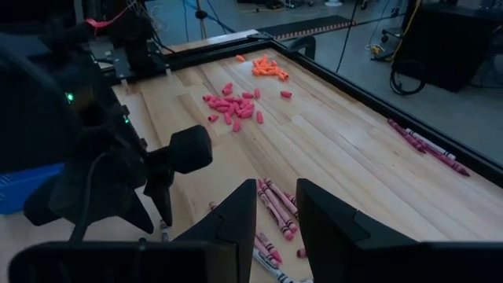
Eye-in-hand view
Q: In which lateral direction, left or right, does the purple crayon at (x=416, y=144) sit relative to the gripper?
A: right
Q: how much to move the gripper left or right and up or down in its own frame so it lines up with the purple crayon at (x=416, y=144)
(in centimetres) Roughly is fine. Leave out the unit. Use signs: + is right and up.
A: (25, -9)
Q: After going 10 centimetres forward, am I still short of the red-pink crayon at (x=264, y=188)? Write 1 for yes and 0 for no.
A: 1
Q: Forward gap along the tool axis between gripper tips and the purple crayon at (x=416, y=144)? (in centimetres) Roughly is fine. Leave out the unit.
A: 29
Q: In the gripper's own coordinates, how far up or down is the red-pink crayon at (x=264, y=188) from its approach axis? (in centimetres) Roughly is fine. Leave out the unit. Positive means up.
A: -13
